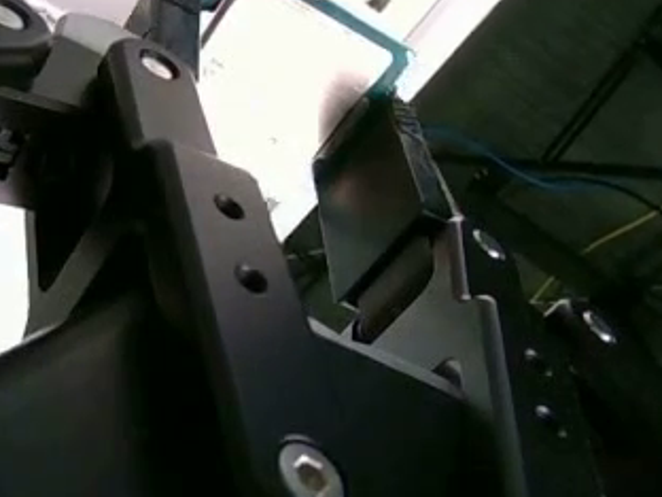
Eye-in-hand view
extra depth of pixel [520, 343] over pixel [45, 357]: 1.4 inches
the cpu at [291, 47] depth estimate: 5.8 inches
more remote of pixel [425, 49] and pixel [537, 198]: Pixel [537, 198]
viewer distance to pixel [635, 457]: 4.7 inches
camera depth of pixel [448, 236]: 5.1 inches
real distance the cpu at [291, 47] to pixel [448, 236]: 1.7 inches
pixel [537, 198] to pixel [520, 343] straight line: 55.6 inches
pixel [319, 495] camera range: 2.7 inches
